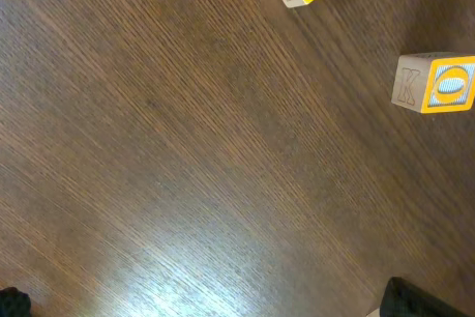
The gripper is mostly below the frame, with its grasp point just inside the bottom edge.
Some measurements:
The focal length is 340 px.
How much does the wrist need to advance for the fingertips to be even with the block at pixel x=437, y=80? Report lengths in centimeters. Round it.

About 12 cm

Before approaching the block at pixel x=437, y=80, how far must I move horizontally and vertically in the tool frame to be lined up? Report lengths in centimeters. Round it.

14 cm right and 4 cm up

